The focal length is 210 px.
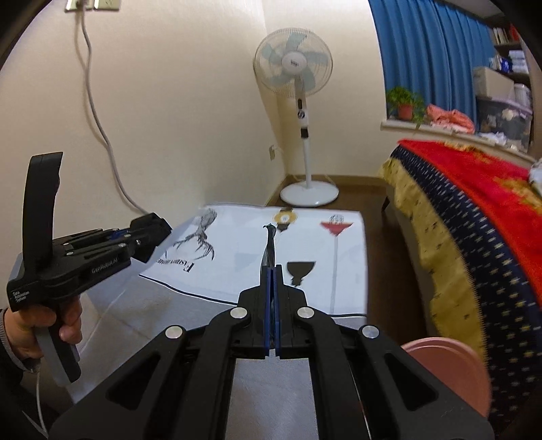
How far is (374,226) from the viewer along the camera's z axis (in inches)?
41.47

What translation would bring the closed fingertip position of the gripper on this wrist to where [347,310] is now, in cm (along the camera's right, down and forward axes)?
(11.6, 9.9, 15.6)

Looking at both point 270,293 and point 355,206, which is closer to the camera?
point 270,293

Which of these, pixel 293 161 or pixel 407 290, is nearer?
pixel 407 290

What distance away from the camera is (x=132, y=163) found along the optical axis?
0.383 metres

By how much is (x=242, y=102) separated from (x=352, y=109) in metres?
0.792

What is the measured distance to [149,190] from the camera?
1.455 ft

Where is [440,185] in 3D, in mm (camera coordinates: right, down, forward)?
(453, -99, 416)

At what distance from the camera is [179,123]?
1.669ft

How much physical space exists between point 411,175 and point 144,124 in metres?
0.860

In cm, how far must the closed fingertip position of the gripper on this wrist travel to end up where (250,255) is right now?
32.2

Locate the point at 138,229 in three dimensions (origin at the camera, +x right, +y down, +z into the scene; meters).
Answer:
(-0.133, 0.008, 0.178)

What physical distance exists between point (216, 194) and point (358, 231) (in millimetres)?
506

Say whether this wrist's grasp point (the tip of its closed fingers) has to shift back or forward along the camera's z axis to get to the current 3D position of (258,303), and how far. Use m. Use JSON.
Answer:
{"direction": "back", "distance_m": 0.037}

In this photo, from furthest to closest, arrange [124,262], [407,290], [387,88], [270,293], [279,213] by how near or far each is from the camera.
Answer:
1. [387,88]
2. [407,290]
3. [279,213]
4. [124,262]
5. [270,293]

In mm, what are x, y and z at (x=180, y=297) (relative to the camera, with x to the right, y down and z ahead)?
(-173, 144, 355)

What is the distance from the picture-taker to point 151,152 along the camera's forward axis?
17.04 inches

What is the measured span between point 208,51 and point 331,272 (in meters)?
0.824

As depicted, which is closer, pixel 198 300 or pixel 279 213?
pixel 198 300

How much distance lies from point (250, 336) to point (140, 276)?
17.97 inches

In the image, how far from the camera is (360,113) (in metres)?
1.193

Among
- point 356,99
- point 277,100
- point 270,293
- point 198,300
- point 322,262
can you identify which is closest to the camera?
point 270,293

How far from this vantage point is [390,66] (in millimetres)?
1321

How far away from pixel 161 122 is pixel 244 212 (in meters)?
0.345

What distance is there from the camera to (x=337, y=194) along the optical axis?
4.403ft

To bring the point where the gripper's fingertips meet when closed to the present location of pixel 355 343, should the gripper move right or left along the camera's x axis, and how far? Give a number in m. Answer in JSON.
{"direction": "right", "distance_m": 0.032}

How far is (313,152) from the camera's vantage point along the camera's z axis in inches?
56.69
